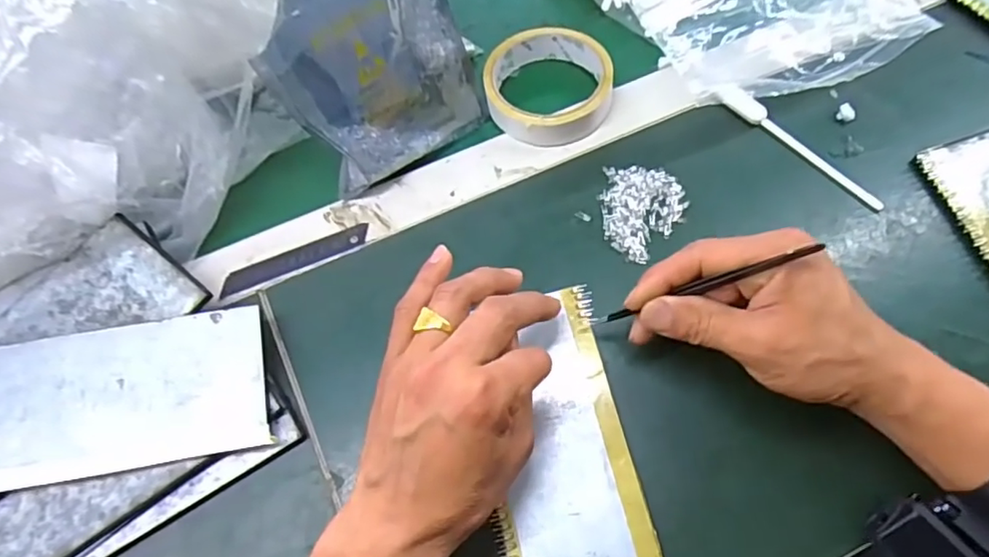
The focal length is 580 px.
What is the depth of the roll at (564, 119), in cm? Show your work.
Endpoints: (483, 87), (613, 87)
Actual size ≈ 9.4 cm
Size in pixels = 613 − 483 = 130 px
Depth = focal length × actual size / size in pixels = 580 × 9.4 / 130 = 41.9 cm
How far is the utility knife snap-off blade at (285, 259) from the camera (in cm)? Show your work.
Endpoints: (222, 288), (367, 232)
Actual size ≈ 10.3 cm
Size in pixels = √((367 − 222)² + (288 − 232)²) = 155 px
Depth = focal length × actual size / size in pixels = 580 × 10.3 / 155 = 38.5 cm
